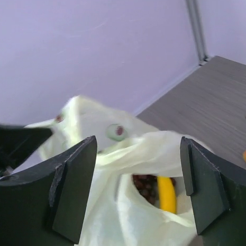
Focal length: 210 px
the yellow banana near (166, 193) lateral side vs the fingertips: right
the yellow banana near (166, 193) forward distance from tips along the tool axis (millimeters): 84
